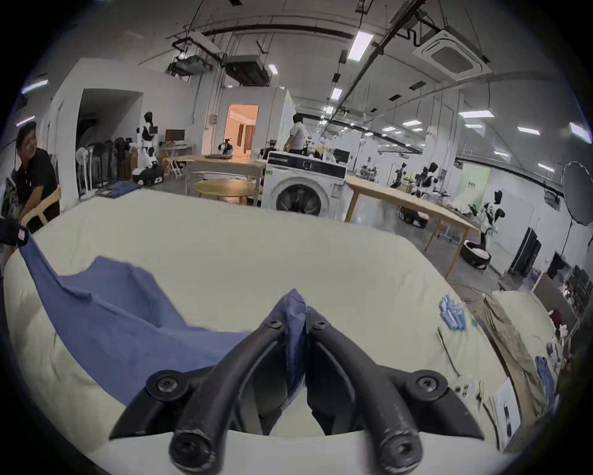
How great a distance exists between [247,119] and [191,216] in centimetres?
649.5

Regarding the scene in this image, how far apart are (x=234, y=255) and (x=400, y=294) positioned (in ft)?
1.634

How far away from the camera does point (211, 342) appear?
227mm

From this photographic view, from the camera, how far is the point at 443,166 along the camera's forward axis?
4.322 m

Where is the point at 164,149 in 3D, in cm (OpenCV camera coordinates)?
(-328.6, -218.0, 319.7)

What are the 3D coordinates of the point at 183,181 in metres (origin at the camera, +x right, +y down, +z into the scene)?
(-2.539, -1.265, 3.307)

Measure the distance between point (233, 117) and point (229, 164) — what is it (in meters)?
5.936

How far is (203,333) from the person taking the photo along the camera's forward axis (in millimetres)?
238

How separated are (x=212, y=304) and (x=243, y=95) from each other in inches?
269.28

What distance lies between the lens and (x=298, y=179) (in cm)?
122.3

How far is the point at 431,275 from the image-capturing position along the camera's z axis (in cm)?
57.1

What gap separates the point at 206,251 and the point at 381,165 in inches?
295.57

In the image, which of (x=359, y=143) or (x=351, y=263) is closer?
(x=351, y=263)

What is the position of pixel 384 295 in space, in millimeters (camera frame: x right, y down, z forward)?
(244, 161, 431)

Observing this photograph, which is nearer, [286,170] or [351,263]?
[351,263]

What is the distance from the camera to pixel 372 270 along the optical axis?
542mm

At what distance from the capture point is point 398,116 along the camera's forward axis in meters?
5.547

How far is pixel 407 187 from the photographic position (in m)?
5.448

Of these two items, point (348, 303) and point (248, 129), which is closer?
point (348, 303)

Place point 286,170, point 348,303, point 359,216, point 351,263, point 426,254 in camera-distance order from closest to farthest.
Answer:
point 348,303 → point 351,263 → point 286,170 → point 426,254 → point 359,216

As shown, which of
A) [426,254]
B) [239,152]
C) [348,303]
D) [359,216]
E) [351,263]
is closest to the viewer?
[348,303]

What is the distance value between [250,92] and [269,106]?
36.11 inches

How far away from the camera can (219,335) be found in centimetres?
24.6
